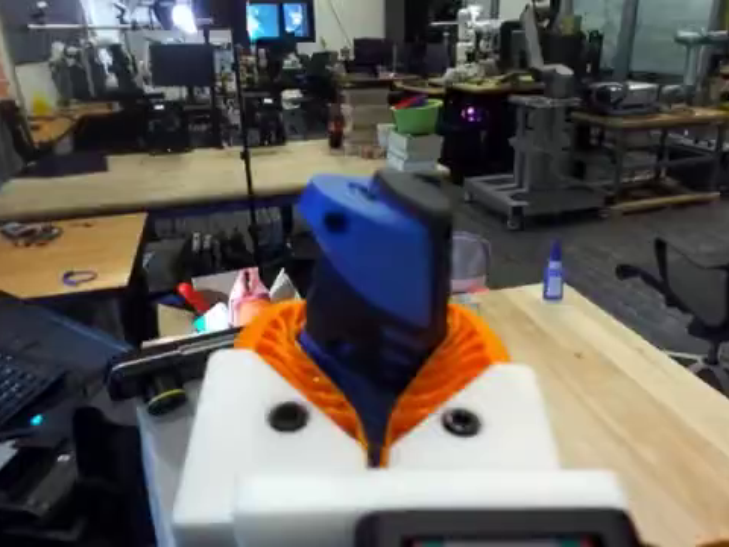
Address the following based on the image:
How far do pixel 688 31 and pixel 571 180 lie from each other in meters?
1.288

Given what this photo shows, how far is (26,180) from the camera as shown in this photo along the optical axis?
226.4 centimetres

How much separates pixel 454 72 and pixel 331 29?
3.970ft

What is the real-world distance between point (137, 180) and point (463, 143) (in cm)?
301.7

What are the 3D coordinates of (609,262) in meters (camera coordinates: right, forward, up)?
(1.465, 3.327, 0.069)

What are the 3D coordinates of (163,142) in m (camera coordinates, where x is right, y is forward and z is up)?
(-0.987, 2.707, 0.645)

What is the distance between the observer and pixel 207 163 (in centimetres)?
247.7

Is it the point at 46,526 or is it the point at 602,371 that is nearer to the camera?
the point at 46,526

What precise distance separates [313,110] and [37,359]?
133.76 inches

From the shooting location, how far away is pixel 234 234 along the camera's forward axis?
285.6 centimetres

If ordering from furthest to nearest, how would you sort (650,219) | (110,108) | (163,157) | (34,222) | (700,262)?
1. (650,219)
2. (110,108)
3. (163,157)
4. (34,222)
5. (700,262)

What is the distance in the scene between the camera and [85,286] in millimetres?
1361

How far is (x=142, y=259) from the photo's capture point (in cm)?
165.5

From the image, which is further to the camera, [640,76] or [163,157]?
[640,76]

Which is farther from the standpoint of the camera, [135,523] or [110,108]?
[110,108]

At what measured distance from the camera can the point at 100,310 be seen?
4.568 feet

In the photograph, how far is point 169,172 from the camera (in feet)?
7.600

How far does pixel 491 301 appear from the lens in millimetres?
1006

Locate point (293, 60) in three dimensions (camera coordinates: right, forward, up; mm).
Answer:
(-562, 4377, 1695)

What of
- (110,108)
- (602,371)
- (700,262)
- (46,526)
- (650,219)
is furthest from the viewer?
(650,219)

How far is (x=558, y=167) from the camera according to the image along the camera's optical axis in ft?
13.128

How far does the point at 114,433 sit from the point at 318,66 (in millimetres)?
4355

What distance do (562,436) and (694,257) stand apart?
1382 mm
